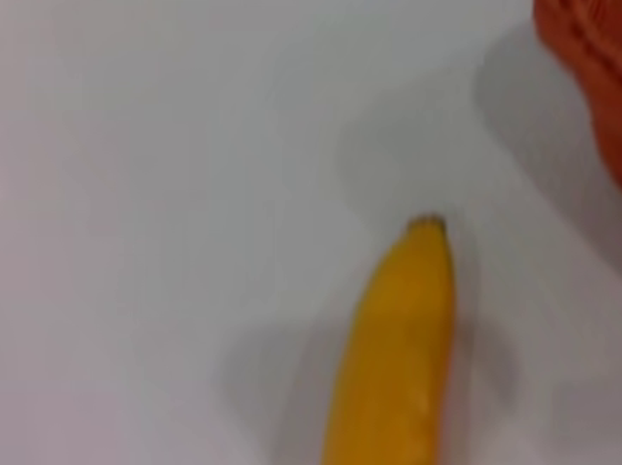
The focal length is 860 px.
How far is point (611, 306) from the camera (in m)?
0.321
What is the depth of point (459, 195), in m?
0.347
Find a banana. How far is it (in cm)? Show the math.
Position in the image: (392, 372)
Edge pixels: (338, 368), (448, 376)
Size in the image = √((448 - 338)² + (376 - 368)²) = 110 px
Actual size ≈ 3.7 cm
Distance from the camera = focal length × actual size / size in the image = 860 × 3.7 / 110 = 28.9 cm
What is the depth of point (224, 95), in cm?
37.9
